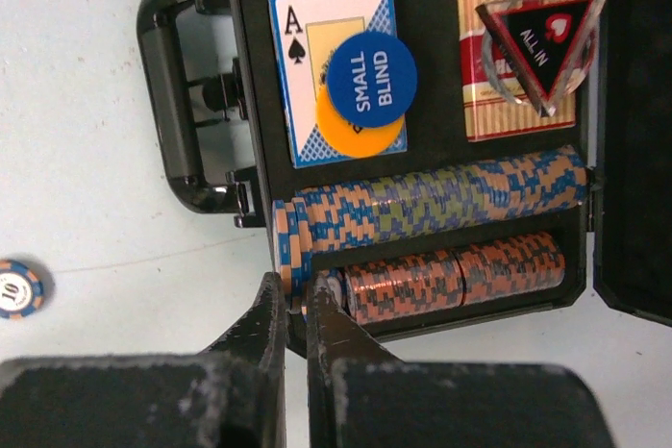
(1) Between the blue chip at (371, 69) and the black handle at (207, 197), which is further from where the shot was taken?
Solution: the black handle
